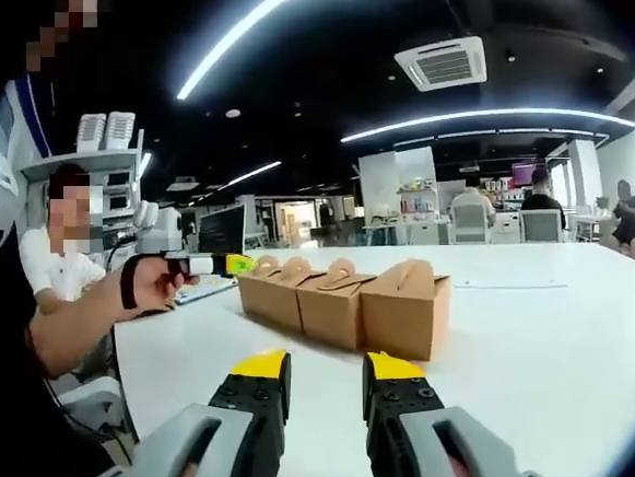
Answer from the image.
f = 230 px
If you stretched a string from pixel (501,341) straight to pixel (414,107), how long would it be? Tell me briefly.
Answer: Straight-line distance, pixel (501,341) to pixel (414,107): 3.75 m.
If you stretched a string from pixel (374,166) straight to pixel (148,160), how long would it be? Tell me briefly.
Answer: Straight-line distance, pixel (374,166) to pixel (148,160): 4.85 m.
If you stretched a string from pixel (321,384) straight to pixel (150,363), how long would it be? Tell me briefly.
Answer: Straight-line distance, pixel (321,384) to pixel (150,363): 0.27 m.
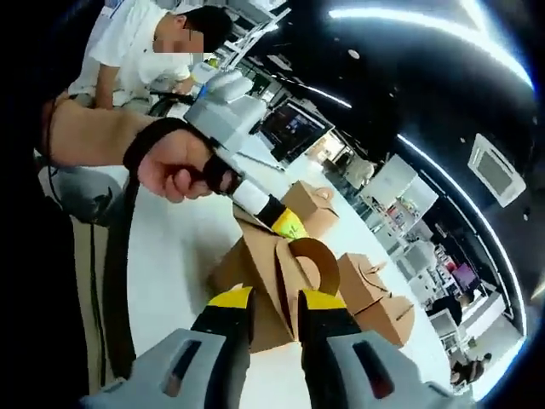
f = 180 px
If you stretched a string from pixel (429,198) straight to pixel (241,224), how long would it be? Tell me briefly.
Answer: Straight-line distance, pixel (429,198) to pixel (241,224): 4.31 m.
If you stretched a string from pixel (261,336) straight to pixel (356,157), how long would it be? Tell me briefly.
Answer: Straight-line distance, pixel (261,336) to pixel (356,157): 5.28 m.
If you stretched a string from pixel (389,286) straight to pixel (258,85), how long would it be? Tell me briefly.
Answer: Straight-line distance, pixel (389,286) to pixel (258,85): 5.68 m.
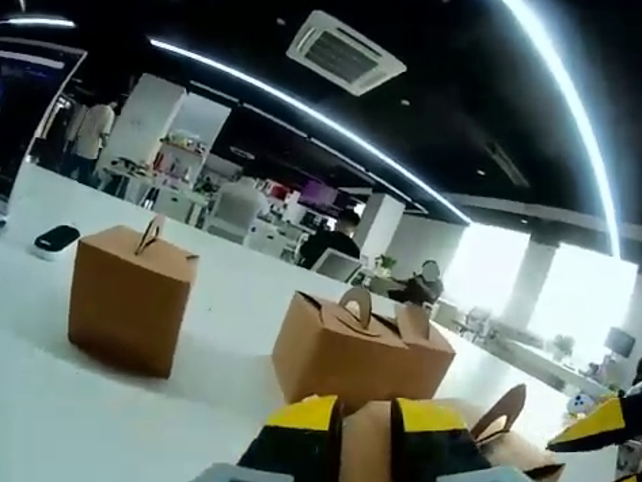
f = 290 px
If you stretched a string from pixel (420,287) straight to pixel (141,117), how long would it be? Tell me briefly.
Answer: Straight-line distance, pixel (420,287) to pixel (141,117): 4.95 m.
If you stretched a string from pixel (481,101) straight to pixel (473,251), how long would it be? Tell me briefly.
Answer: Straight-line distance, pixel (481,101) to pixel (473,251): 3.36 m.
If you stretched a string from pixel (501,383) straight to pixel (455,151), how long would it be? Tell me briefly.
Answer: Straight-line distance, pixel (501,383) to pixel (455,151): 3.58 m.
